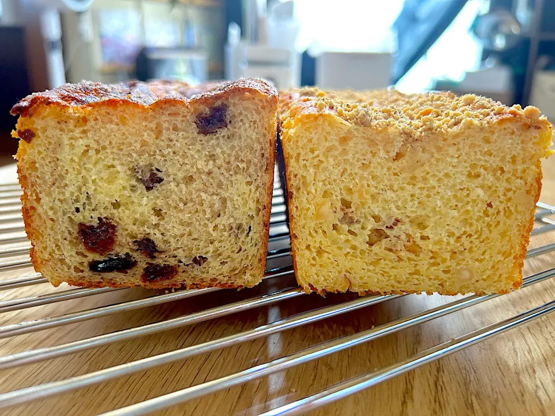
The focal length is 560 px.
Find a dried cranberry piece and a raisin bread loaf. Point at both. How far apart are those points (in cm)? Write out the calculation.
Dried cranberry piece: at (113, 264), depth ≈ 19.0 cm
Raisin bread loaf: at (148, 183), depth ≈ 18.1 cm
Gap across the image ≈ 3.1 cm
Depth gap = 19.0 - 18.1 = 0.9 cm
Straight-line distance = √(gap across the image² + depth gap²) = √(3.1² + 0.9²) = 3.2 cm
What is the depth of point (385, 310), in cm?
19.4
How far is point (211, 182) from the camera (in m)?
0.182
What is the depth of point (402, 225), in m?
0.180
